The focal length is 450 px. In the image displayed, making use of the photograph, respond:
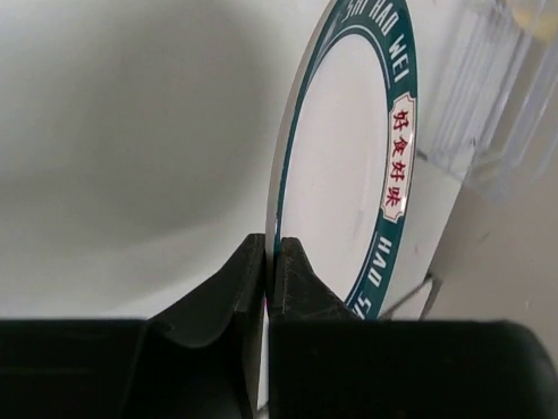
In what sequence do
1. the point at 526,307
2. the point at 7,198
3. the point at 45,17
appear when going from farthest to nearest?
the point at 526,307 > the point at 7,198 > the point at 45,17

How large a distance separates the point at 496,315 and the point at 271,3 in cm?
87.0

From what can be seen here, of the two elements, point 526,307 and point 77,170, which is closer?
point 77,170

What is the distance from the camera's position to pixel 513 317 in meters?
0.901

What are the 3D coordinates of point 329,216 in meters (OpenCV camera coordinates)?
(0.024, 0.003, 0.214)

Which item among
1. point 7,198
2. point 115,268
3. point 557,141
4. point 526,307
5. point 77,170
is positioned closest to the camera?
point 7,198

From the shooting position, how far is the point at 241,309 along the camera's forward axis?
0.283 ft

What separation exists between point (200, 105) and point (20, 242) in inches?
4.76

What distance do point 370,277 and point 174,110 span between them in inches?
5.76

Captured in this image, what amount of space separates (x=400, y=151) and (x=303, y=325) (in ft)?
0.791

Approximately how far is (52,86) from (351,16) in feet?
0.437

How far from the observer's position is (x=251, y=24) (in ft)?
0.884

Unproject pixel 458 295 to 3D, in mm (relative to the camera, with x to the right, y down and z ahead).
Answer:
(395, 189, 972)

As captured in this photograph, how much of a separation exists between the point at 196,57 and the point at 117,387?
23.8 centimetres

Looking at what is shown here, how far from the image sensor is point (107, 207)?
9.74 inches

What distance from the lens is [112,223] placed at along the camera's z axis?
10.04 inches

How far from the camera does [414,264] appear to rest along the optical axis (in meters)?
0.807

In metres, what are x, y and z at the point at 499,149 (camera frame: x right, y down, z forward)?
(0.427, -0.116, 0.844)

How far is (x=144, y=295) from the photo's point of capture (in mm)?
300

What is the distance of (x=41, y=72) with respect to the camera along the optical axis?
19.1 cm

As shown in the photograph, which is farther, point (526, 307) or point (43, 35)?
point (526, 307)

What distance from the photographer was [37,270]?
23.1 cm

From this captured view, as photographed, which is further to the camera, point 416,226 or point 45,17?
point 416,226
